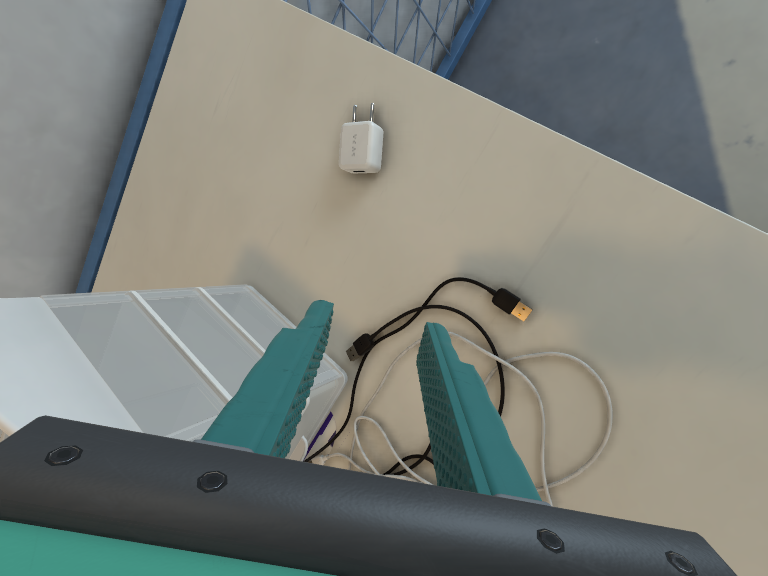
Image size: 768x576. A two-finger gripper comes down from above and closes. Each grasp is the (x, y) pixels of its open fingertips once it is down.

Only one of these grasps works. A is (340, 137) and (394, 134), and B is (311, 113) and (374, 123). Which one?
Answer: A

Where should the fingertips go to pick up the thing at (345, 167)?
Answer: [[333, 142], [400, 158]]

